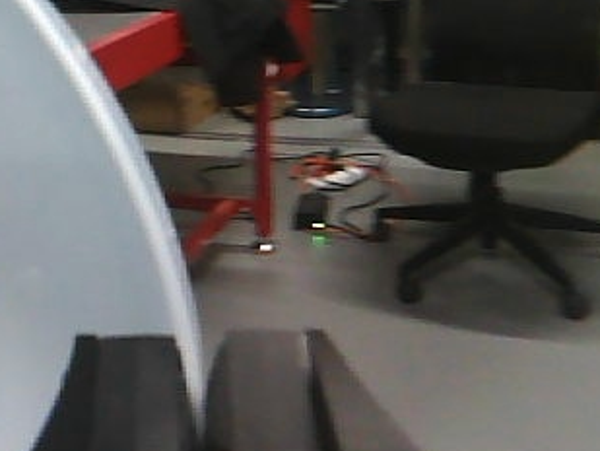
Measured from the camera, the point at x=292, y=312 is 7.9 ft away.
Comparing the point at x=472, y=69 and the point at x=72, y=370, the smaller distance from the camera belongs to the point at x=72, y=370.
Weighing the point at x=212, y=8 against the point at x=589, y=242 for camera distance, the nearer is the point at x=212, y=8.
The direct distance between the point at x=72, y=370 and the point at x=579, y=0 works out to 8.3 ft.
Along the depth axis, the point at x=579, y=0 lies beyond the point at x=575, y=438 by 1.8 ft.
